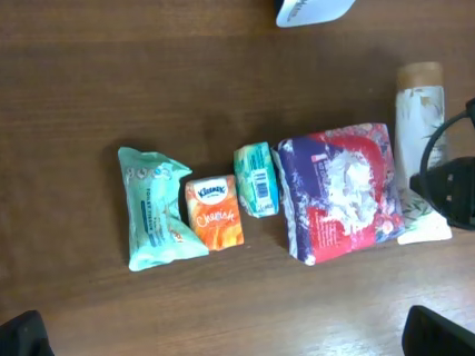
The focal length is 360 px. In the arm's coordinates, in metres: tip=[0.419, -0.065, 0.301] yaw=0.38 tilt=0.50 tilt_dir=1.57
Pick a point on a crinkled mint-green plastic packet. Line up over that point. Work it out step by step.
Crinkled mint-green plastic packet: pixel (164, 240)
Going straight down, the gripper lands at: (172, 236)
Offset right in the picture ≈ -0.009 m
Offset up in the picture ≈ -0.005 m
Picture right, in the arm's axes = (cos(yaw), sin(yaw)) = (cos(0.38), sin(0.38)) = (0.929, 0.371)
Picture up, in the arm's axes = (-sin(yaw), cos(yaw)) = (-0.371, 0.929)
Move = offset right × picture right + offset up × picture up = -0.009 × (0.929, 0.371) + (-0.005) × (-0.371, 0.929) = (-0.007, -0.008) m
Goal = tip + move = (0.419, -0.065) + (-0.007, -0.008) = (0.412, -0.073) m
Length of the move = √((-0.007)² + (-0.008)²) = 0.011 m
Already lined up (within 0.02 m)? 0.011 < 0.02, so yes
